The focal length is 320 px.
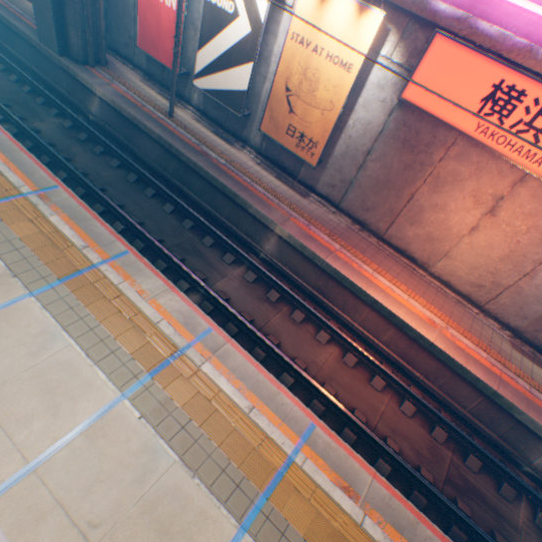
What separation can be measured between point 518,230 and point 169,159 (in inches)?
472

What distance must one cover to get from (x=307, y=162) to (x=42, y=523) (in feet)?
37.5

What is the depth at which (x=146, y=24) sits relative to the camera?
13.3m

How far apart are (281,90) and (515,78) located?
21.0ft

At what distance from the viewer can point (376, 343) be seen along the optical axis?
32.9ft

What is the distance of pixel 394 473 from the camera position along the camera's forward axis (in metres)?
7.60

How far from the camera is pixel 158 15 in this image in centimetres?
1276

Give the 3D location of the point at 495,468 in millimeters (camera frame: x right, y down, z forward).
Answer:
(5959, 5284, 8403)

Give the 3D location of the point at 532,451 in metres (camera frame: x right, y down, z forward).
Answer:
(7.25, 5.05, 8.83)

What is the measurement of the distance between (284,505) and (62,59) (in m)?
18.5

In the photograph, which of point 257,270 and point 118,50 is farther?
point 118,50

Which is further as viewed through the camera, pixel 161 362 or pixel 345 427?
pixel 345 427

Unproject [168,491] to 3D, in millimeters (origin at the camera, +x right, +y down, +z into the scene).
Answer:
(-1671, 3579, 4918)

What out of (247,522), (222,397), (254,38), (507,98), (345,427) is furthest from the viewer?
(254,38)

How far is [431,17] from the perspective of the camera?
8.51 m

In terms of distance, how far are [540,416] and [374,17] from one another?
454 inches

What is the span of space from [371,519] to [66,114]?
17.0m

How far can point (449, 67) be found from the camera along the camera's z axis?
28.7 feet

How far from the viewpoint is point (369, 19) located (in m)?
8.88

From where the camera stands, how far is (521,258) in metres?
9.65

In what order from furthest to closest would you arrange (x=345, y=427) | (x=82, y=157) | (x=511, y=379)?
(x=82, y=157) → (x=511, y=379) → (x=345, y=427)

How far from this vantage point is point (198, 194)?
12308 mm
